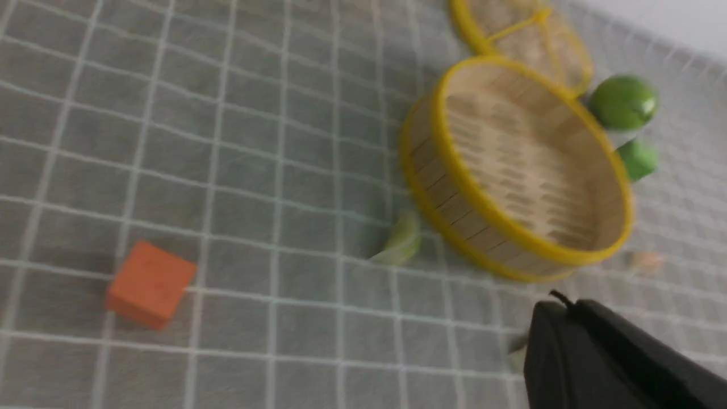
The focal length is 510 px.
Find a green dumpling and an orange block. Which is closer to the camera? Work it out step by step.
Green dumpling: at (401, 242), depth ~ 39.4 cm
Orange block: at (150, 283), depth ~ 27.6 cm
Depths: 27.6 < 39.4
Answer: orange block
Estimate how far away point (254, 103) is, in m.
0.39
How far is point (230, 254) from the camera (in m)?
0.34
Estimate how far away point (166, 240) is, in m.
0.32
